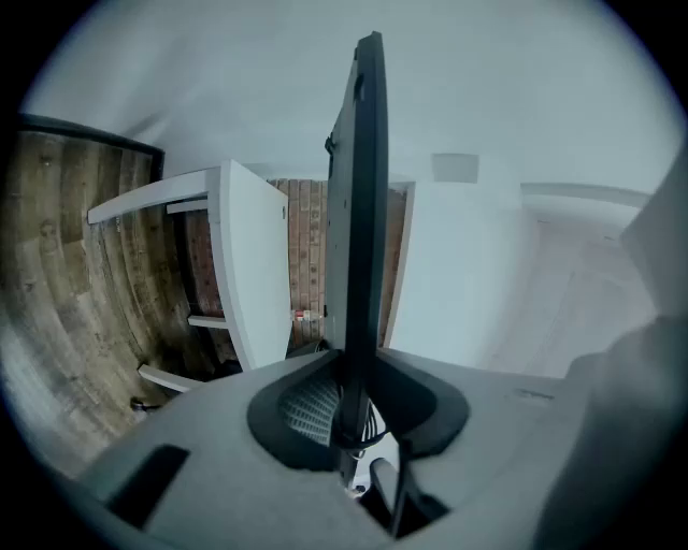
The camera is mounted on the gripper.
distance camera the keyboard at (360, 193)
It's roughly 3.1 inches from the lens.

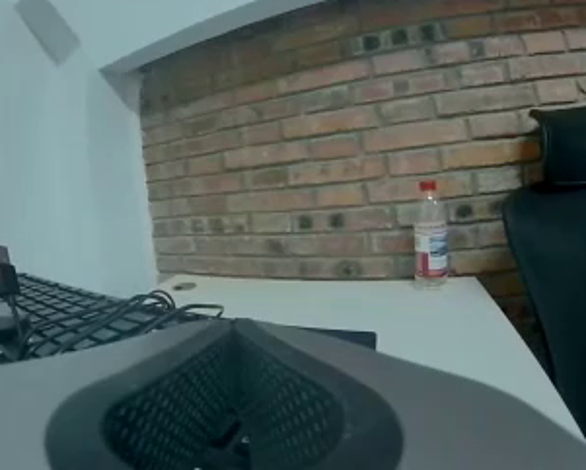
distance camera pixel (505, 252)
It's roughly 25.7 inches from the lens.

